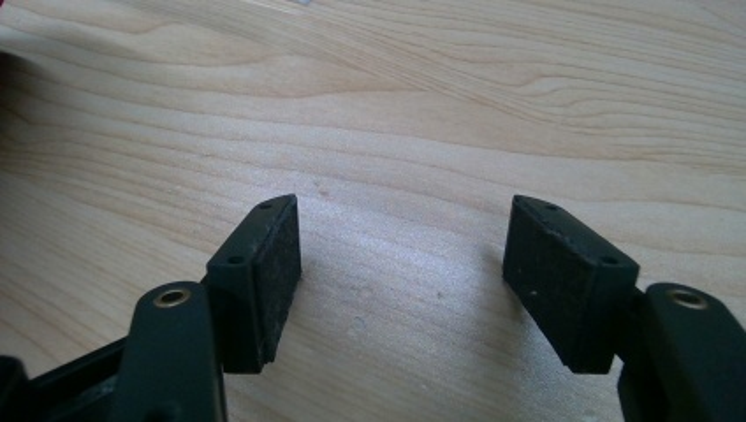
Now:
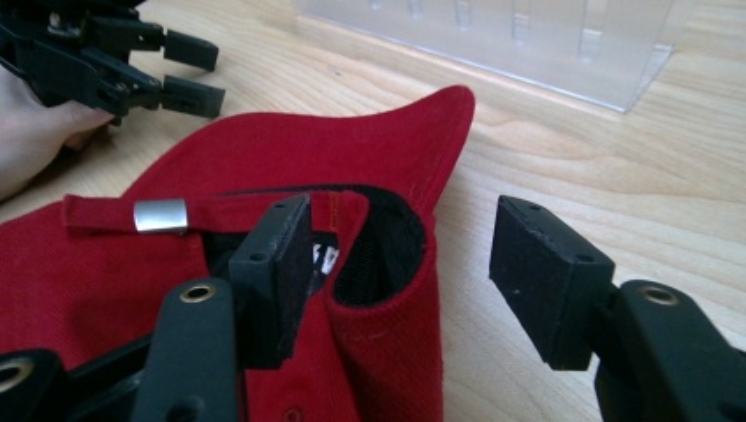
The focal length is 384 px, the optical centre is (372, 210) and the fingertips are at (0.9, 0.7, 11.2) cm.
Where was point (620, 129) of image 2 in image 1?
[298, 22]
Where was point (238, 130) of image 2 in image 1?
out of view
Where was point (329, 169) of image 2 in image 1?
out of view
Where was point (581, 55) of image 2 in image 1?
out of view
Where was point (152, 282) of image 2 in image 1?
out of view
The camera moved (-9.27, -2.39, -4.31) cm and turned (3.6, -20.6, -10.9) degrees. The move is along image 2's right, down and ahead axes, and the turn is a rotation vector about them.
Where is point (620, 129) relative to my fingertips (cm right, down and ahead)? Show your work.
Match in image 1: (298, 22)
Lens distortion: small
Corrected for the turn = (298, 22) rotated by (-3.6, 20.6, 10.9) degrees = (471, 52)
Shift in x = 471 - 620 = -149 px
Pixels from centre = 471 - 372 = 99 px
Depth = (focal length × move right - pixels from centre × move ahead) / shift = (384 × (-9.27) - 99 × (-4.31)) / (-149) = (-3559.68 - (-426.69)) / (-149) = -3132.99 / (-149) = 21.0 cm
Right of the camera ≈ 13.7 cm
Down from the camera ≈ -4.5 cm
From the fingertips = (right, down, depth) - fingertips = (13.7, -4.5, 21.0) - (0.9, 0.7, 11.2) = (12.8, -5.2, 9.8) cm
Between the fingers? no
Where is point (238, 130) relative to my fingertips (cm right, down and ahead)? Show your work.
Match in image 1: out of view, so can't triangulate
Estimated depth ≈ 23.8 cm
Right of the camera = (x - centre x) × depth / focal length = (238 - 372) × 23.8 / 384 = -8.3 cm
Down from the camera = (y - centre y) × depth / focal length = (130 - 210) × 23.8 / 384 = -5.0 cm
From the fingertips = (right, down, depth) - fingertips = (-8.3, -5.0, 23.8) - (0.9, 0.7, 11.2) = (-9.2, -5.7, 12.6) cm
Between the fingers? no
